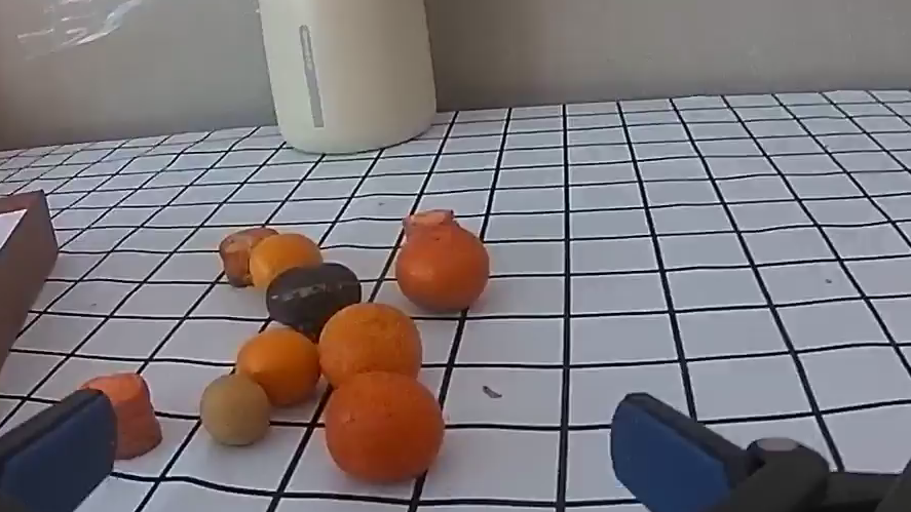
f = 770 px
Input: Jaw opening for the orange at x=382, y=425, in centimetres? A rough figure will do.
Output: I'd say 4 centimetres.
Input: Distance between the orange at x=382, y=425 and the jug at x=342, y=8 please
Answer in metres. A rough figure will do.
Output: That's roughly 0.39 metres.
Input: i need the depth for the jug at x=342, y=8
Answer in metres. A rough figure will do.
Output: Looks like 0.56 metres.
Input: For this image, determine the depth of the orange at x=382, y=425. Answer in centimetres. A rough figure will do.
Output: 24 centimetres.
